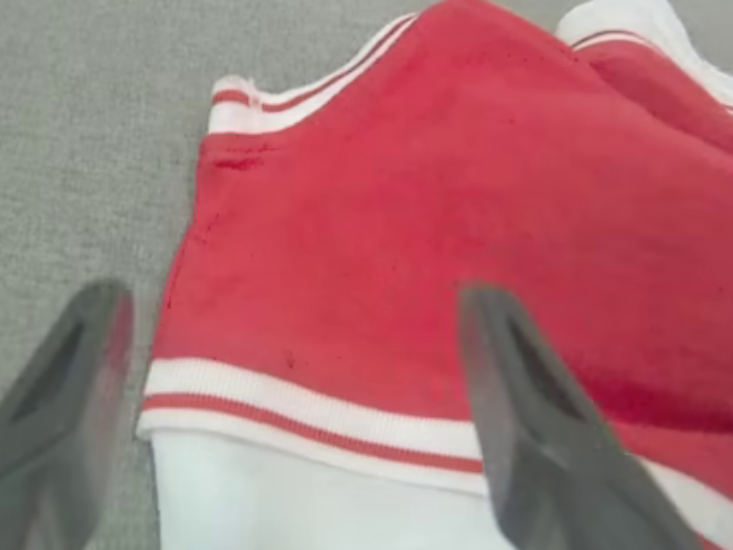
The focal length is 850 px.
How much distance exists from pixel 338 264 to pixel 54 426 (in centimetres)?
12.5

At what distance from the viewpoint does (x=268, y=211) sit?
0.209m

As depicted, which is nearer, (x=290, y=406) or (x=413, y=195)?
(x=290, y=406)

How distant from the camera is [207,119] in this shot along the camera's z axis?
23.7 centimetres

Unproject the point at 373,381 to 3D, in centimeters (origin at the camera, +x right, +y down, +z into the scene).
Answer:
(0.2, 2.4, 18.9)

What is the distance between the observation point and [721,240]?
0.185 metres

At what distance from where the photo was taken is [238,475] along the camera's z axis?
0.172m

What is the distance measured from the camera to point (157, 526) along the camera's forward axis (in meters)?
0.162

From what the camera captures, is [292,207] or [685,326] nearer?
[685,326]

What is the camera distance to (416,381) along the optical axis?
19.0cm

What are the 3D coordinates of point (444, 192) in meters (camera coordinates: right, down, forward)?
(0.019, -0.020, 0.203)

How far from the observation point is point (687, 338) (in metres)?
0.186

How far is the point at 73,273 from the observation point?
0.190 meters

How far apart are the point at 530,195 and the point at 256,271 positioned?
65 mm

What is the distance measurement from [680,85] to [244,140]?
0.132m

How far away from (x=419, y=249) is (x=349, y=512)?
0.064m

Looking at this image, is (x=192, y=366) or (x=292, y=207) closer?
(x=192, y=366)

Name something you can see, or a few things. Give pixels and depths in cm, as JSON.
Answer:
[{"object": "garment", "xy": [625, 216], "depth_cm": 18.9}]
